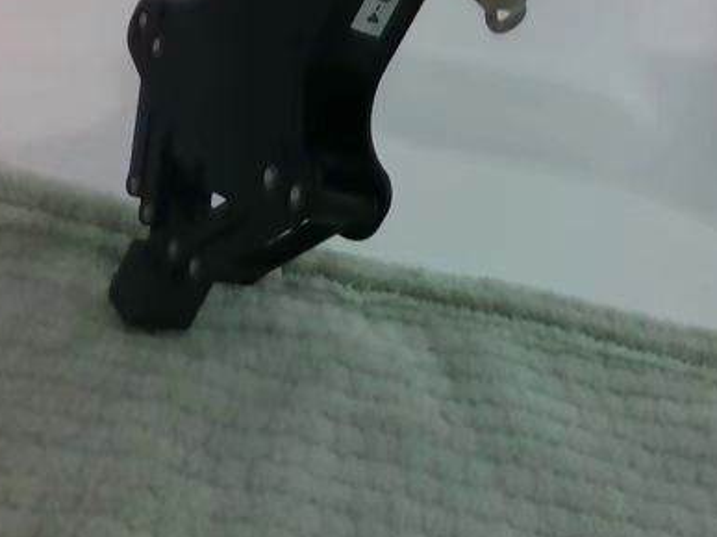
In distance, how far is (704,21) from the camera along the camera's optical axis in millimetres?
503

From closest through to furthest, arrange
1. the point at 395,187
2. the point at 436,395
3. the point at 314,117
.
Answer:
the point at 314,117, the point at 436,395, the point at 395,187

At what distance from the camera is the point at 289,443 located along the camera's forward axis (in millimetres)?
268

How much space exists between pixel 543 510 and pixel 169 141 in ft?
0.40

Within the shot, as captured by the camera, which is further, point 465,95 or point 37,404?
point 465,95

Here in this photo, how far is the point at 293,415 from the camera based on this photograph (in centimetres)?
27.5

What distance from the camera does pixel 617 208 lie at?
0.38 m

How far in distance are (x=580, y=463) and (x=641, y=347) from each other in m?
0.05

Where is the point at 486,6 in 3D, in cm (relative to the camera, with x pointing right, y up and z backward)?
(2.5, 5.1, -22.1)

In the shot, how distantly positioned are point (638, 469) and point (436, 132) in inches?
6.29

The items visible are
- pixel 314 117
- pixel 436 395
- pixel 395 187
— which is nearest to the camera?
pixel 314 117

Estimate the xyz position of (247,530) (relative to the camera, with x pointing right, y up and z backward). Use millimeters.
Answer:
(-24, -58, -248)

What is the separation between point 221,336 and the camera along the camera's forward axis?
0.958ft

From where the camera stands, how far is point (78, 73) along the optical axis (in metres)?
0.39

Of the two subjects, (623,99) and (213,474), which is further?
(623,99)

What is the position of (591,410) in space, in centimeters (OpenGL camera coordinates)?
(6.1, -3.7, -29.2)

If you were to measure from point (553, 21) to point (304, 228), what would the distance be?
0.28m

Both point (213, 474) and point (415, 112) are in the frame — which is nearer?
point (213, 474)

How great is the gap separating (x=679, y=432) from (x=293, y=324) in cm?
10.4

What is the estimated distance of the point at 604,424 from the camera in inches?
11.36

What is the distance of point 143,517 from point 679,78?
12.02 inches

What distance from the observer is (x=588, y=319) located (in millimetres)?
315

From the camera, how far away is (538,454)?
277mm
